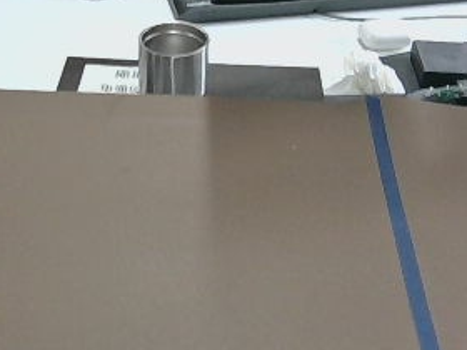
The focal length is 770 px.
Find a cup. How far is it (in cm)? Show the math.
Pixel: (172, 49)
Edges: (139, 58), (205, 58)
Span in the image = 205 − 139 = 66 px
Actual span ≈ 5.3 cm
Distance = focal length × actual span ÷ span in the image = 770 × 5.3 ÷ 66 = 61.8 cm
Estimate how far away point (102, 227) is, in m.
0.470
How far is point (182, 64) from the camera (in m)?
0.605
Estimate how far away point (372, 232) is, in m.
0.472
